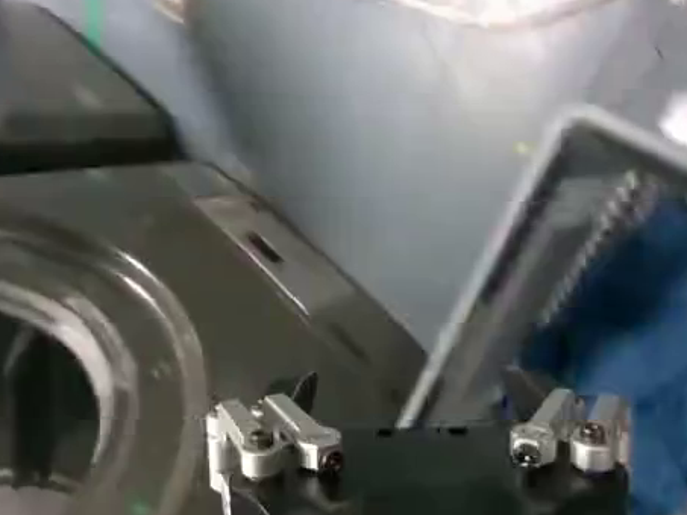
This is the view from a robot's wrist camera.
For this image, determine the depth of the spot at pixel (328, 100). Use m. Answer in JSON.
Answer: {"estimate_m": 0.691}
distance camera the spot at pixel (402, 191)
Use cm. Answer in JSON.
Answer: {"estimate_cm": 66.9}
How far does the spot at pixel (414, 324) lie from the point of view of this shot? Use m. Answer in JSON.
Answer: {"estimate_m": 0.713}
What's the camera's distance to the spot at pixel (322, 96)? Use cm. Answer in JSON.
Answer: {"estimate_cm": 69.4}
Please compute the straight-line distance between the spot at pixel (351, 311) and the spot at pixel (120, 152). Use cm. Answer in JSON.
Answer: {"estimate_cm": 50.2}
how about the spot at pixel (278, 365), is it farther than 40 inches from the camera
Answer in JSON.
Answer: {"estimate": false}
